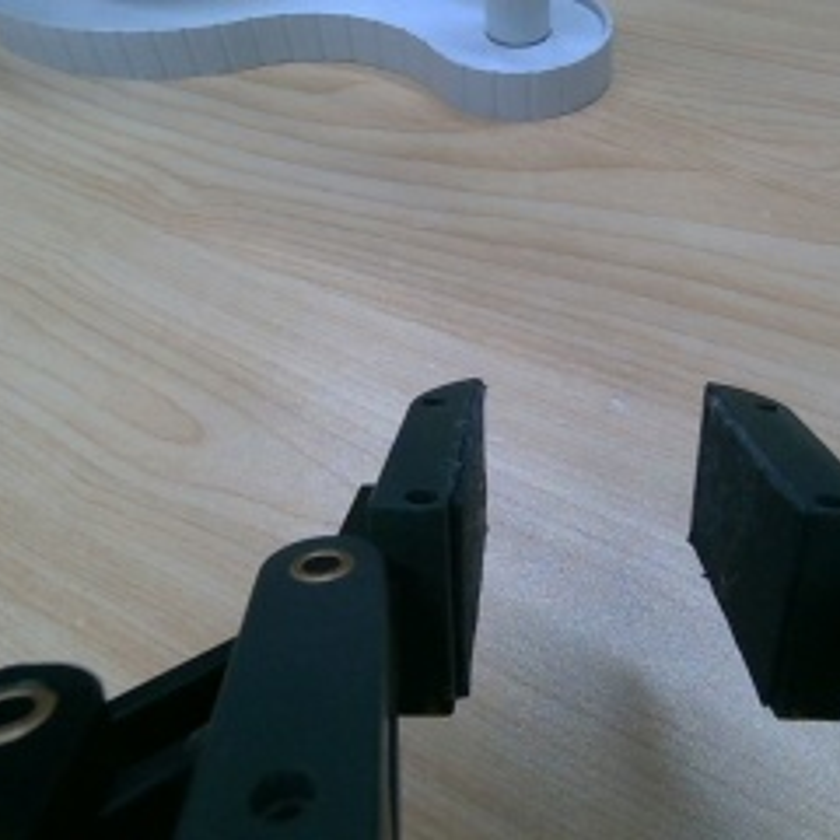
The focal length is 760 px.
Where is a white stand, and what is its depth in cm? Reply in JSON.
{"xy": [509, 57], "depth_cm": 22.2}
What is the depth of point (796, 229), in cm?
19.5
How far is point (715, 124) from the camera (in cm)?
22.5
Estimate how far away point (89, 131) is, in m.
0.225
